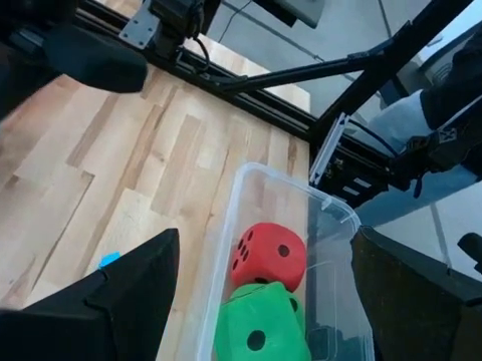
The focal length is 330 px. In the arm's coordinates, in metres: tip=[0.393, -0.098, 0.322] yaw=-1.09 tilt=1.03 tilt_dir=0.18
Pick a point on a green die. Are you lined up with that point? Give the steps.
Green die: pixel (259, 335)
Going straight down, the gripper lands at: (109, 356)
Gap right in the picture ≈ 0.109 m
Gap up in the picture ≈ 0.008 m
Picture right, in the arm's axes = (cos(yaw), sin(yaw)) = (cos(-1.09), sin(-1.09)) = (0.462, -0.887)
Picture up, in the arm's axes = (-sin(yaw), cos(yaw)) = (0.887, 0.462)
Move = gap right × picture right + gap up × picture up = 0.109 × (0.462, -0.887) + 0.008 × (0.887, 0.462) = (0.057, -0.093) m
Target = tip + move = (0.393, -0.098) + (0.057, -0.093) = (0.450, -0.191) m
Length of the move = √(0.057² + (-0.093)²) = 0.109 m
Lined up (within 0.02 m)? 0.109 ≥ 0.02, so no
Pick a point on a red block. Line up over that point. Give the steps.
Red block: pixel (268, 260)
Going straight down, the gripper lands at: (109, 356)
Gap right in the picture ≈ 0.168 m
Gap up in the picture ≈ 0.117 m
Picture right, in the arm's axes = (cos(yaw), sin(yaw)) = (cos(-1.09), sin(-1.09)) = (0.462, -0.887)
Picture up, in the arm's axes = (-sin(yaw), cos(yaw)) = (0.887, 0.462)
Move = gap right × picture right + gap up × picture up = 0.168 × (0.462, -0.887) + 0.117 × (0.887, 0.462) = (0.181, -0.095) m
Target = tip + move = (0.393, -0.098) + (0.181, -0.095) = (0.574, -0.193) m
Length of the move = √(0.181² + (-0.095)²) = 0.204 m
Already lined up (within 0.02 m)? 0.204 ≥ 0.02, so no
